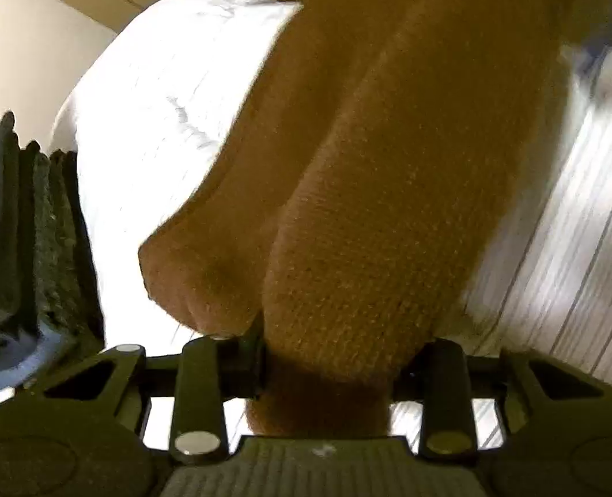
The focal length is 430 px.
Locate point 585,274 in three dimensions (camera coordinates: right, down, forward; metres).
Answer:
(0.127, 0.014, 0.165)

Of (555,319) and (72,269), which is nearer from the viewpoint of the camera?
(555,319)

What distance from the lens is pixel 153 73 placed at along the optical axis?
1.657 feet

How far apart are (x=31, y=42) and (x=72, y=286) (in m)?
1.21

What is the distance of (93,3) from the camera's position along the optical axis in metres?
1.20

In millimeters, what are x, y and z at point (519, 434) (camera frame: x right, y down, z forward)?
(36, 33, 62)

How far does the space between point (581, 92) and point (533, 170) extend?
5.1 cm

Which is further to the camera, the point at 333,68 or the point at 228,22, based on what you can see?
the point at 228,22

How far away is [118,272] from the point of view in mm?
439

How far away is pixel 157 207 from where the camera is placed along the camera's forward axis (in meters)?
0.41

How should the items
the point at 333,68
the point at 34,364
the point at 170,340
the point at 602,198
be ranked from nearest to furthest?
the point at 602,198 → the point at 333,68 → the point at 170,340 → the point at 34,364

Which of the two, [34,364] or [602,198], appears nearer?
[602,198]

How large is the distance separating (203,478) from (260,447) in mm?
12

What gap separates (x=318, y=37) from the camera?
25.8 cm

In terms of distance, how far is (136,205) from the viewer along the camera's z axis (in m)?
0.44

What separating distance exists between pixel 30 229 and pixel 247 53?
37.6 centimetres

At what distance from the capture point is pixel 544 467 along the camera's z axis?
0.174 ft

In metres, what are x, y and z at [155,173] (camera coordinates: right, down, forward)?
(-0.158, -0.077, 0.425)

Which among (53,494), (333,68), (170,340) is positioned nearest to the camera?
(53,494)

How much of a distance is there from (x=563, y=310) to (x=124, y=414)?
181 mm

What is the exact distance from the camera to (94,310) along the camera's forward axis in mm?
484

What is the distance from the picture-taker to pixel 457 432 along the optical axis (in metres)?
0.07
